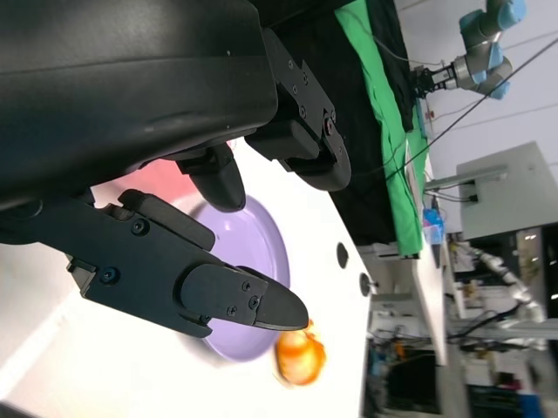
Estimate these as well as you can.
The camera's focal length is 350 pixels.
What is the range offset of the surface at (x=395, y=356) behind the surface at (x=542, y=63)? Use a full sentence.
The camera's distance to the surface at (x=395, y=356) is greater than its distance to the surface at (x=542, y=63) by 3.1 ft.

If you measured from the camera, would the surface at (x=248, y=347) or the surface at (x=501, y=283) be closer? Use a full sentence.
Of the surface at (x=248, y=347) and the surface at (x=501, y=283), the one in front from the camera's view is the surface at (x=248, y=347).

From where the camera sits, does the surface at (x=415, y=40) lie nearer than the surface at (x=107, y=340)?
no

